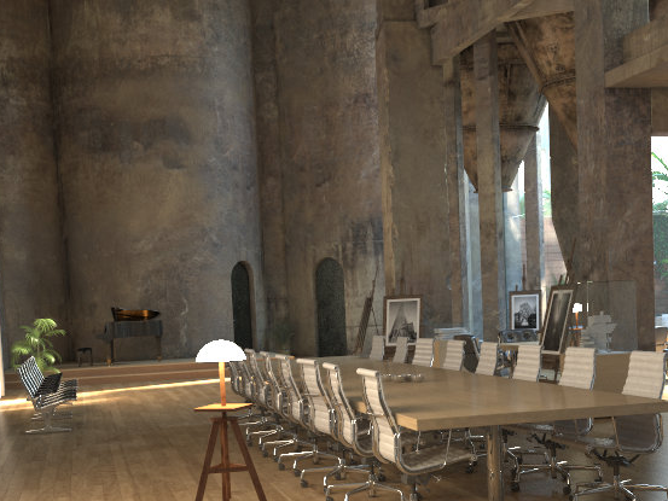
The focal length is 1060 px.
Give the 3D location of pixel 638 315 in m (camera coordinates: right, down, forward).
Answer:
(3.72, 0.81, 13.11)

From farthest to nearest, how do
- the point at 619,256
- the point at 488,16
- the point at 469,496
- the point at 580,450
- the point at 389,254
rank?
the point at 389,254, the point at 488,16, the point at 619,256, the point at 580,450, the point at 469,496

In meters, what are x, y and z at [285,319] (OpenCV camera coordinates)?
(-1.26, 1.80, 27.69)

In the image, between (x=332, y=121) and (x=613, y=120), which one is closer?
(x=613, y=120)

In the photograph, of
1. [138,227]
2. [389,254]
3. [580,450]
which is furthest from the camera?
[138,227]

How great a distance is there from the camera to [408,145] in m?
19.9

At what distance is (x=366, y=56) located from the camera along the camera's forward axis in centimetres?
2665

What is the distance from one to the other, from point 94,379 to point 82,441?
33.9 ft

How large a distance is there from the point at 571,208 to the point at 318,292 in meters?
8.40

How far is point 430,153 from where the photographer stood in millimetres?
19955

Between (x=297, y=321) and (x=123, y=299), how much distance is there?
15.3 ft

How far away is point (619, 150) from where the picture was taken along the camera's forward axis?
13.2 metres

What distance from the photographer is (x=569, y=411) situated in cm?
616

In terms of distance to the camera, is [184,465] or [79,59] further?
[79,59]

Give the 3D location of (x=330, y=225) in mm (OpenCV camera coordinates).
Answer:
(-93, -606, 26696)

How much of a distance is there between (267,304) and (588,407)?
21672 millimetres

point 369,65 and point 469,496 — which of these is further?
point 369,65

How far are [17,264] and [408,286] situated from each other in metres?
10.1

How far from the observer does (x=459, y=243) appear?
21.0 meters

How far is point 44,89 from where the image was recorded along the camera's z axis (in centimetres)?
2605

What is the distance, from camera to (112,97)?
83.1ft

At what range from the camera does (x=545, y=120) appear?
55.9 meters

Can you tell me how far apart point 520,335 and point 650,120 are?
4998mm
